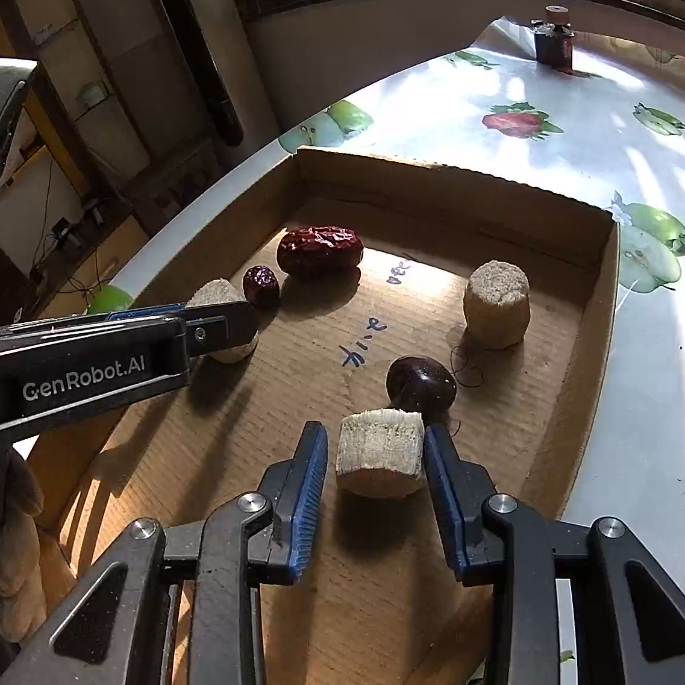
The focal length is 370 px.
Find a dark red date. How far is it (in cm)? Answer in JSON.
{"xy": [309, 252], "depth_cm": 17.6}
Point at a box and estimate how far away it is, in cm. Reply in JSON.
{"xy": [376, 622], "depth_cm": 10.1}
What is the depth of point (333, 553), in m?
0.118
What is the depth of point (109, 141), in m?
1.222
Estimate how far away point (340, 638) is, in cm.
9.9
